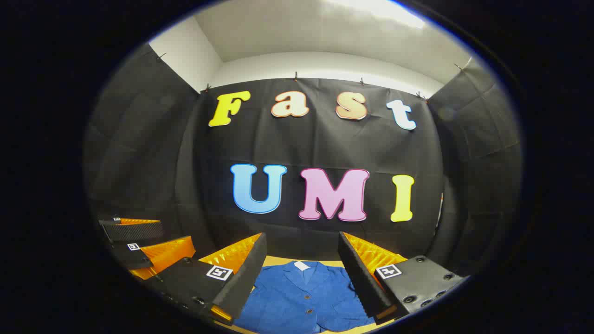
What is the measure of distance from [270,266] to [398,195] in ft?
2.711

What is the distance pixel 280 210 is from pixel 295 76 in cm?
108.8

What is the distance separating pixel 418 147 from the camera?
0.748 metres

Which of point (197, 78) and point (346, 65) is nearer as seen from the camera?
point (197, 78)

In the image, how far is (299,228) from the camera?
2.560ft

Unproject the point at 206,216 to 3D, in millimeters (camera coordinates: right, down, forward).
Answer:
(-637, 362, 853)

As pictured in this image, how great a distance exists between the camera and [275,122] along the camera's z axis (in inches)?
34.73

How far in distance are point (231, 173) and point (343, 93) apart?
953 mm

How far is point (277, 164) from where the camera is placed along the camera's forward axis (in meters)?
0.841

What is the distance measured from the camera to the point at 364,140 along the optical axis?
0.804 m

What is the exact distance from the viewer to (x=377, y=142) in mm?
793

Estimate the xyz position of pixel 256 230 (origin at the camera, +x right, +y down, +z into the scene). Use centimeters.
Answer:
(-25.2, 41.2, 81.0)

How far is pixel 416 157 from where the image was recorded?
0.742 metres

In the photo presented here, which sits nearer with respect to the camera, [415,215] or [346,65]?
[415,215]

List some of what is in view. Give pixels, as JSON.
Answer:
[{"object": "jacket", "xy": [301, 299]}]

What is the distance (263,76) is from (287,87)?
29.1cm

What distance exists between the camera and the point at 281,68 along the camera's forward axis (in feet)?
3.209
